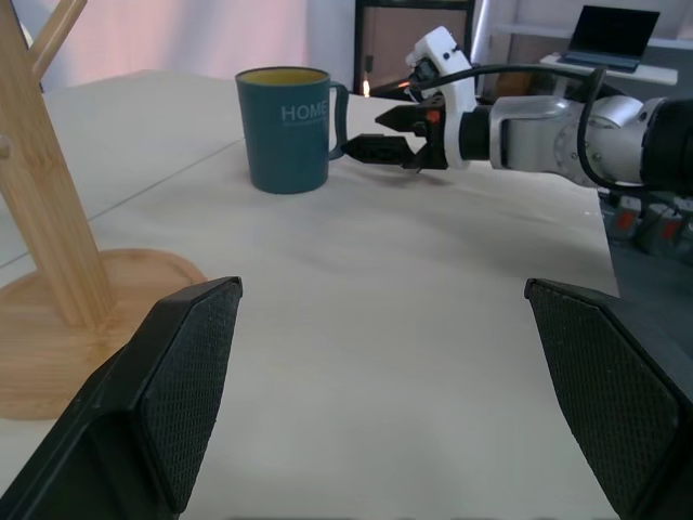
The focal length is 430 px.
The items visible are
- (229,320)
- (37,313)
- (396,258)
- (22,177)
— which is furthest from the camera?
(396,258)

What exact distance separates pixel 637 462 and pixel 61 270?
24.0 centimetres

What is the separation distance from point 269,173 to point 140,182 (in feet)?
0.427

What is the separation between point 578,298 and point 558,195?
0.371 metres

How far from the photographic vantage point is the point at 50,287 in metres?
0.217

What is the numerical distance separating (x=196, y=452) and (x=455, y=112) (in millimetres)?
363

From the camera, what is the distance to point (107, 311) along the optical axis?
9.41 inches

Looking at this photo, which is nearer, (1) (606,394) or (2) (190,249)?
(1) (606,394)

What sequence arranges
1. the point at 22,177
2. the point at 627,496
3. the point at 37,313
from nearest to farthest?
the point at 627,496
the point at 22,177
the point at 37,313

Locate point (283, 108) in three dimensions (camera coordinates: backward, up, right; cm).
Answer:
(-35.2, 12.7, -5.2)

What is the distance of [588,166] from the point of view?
0.315 meters

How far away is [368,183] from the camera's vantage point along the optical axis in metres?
0.420

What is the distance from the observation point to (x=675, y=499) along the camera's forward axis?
0.061m

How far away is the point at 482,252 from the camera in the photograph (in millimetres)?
321

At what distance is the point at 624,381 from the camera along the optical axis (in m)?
0.067

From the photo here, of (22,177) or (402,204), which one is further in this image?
(402,204)

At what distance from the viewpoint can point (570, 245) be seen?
333 millimetres

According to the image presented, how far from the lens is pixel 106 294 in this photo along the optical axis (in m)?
0.237

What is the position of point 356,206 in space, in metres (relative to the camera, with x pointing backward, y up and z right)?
(-0.377, 0.050, 0.009)

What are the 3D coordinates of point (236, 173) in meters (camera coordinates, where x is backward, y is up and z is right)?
(-0.435, 0.091, -0.111)

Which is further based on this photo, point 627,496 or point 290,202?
point 290,202

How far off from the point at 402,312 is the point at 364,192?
0.170m

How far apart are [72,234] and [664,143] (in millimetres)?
358
